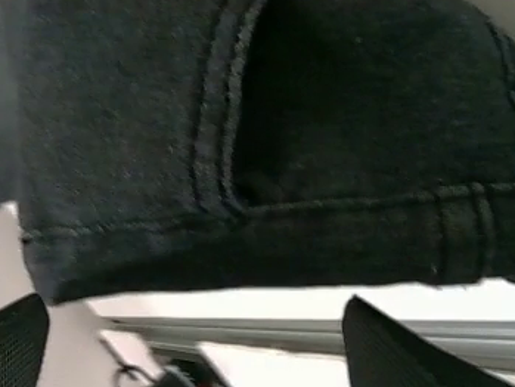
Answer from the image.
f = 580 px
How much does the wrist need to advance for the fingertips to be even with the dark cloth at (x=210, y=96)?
9 mm
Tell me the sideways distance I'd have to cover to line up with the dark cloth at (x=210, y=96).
right by 5 mm
